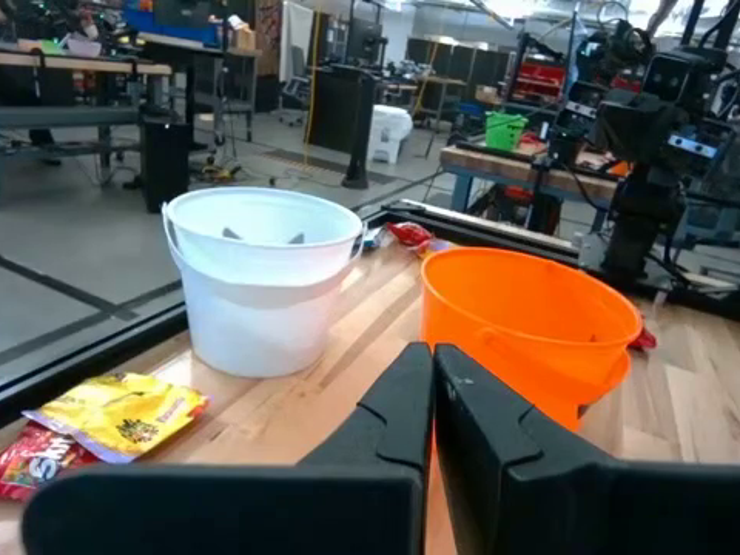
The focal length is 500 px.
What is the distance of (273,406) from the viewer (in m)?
0.36

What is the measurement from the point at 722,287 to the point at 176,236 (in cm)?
69.8

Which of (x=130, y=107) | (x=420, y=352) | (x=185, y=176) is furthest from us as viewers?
(x=130, y=107)

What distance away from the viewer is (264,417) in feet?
1.15

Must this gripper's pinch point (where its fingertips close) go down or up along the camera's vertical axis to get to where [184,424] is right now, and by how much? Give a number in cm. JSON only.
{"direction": "down", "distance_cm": 7.3}

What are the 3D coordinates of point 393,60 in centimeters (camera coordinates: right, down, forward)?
(24.0, -215.5, 497.3)

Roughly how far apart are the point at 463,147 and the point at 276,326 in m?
1.66

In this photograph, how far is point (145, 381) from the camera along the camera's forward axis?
0.36m

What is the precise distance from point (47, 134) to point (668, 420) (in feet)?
14.20

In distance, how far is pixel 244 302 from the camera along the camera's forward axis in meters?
0.35

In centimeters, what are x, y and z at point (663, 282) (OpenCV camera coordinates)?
(40.2, 0.7, 66.4)

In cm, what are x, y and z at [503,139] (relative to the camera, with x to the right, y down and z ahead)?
(51.8, -53.5, 192.2)

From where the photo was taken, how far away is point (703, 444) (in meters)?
0.39

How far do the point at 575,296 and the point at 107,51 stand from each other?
13.416 ft

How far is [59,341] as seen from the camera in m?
1.88

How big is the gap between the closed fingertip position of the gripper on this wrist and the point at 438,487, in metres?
0.23

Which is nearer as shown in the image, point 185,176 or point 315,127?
point 185,176

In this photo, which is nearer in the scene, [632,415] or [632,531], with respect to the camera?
[632,531]

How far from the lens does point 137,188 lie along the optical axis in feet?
12.37

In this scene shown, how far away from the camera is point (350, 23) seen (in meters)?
4.76

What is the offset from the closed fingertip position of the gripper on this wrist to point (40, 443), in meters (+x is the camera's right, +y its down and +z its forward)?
(-0.200, 0.073, 0.176)

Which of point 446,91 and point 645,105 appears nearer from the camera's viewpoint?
point 645,105

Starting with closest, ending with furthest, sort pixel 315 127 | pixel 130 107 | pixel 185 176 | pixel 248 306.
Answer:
pixel 248 306 < pixel 185 176 < pixel 130 107 < pixel 315 127

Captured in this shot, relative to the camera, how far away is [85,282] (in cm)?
233.1

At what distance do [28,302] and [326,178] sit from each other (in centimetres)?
260.0

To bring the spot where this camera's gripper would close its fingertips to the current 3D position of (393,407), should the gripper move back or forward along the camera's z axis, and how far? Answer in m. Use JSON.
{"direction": "back", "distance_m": 0.036}

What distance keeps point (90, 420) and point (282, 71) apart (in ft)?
17.01
